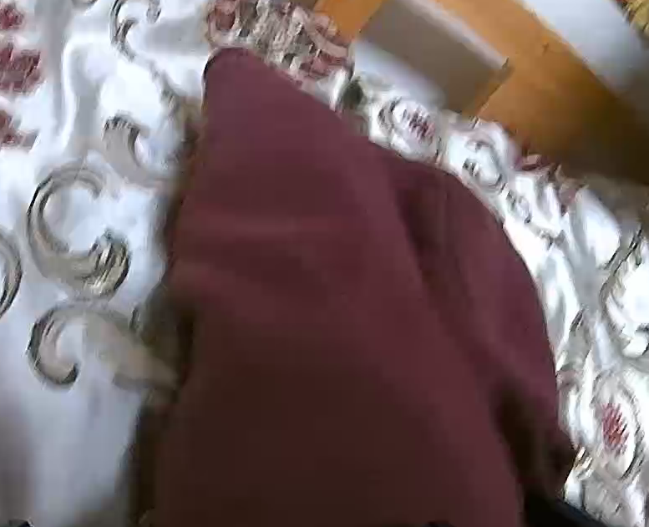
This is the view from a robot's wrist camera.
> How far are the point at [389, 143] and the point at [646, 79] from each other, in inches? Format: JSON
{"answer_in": 17}
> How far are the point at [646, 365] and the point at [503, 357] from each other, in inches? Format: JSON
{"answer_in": 11}
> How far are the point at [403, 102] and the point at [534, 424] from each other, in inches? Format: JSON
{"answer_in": 13}
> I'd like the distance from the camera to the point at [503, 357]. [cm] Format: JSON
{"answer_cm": 27}
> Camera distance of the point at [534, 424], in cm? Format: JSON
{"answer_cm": 26}
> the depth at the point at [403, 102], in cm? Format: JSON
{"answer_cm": 52}
